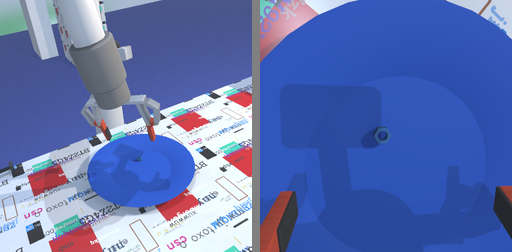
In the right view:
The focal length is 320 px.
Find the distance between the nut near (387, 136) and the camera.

20 centimetres

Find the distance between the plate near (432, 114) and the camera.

21 centimetres

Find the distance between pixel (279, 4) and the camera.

18 centimetres

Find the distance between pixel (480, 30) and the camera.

19 centimetres

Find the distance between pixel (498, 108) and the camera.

21 centimetres

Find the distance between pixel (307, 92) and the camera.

18 centimetres

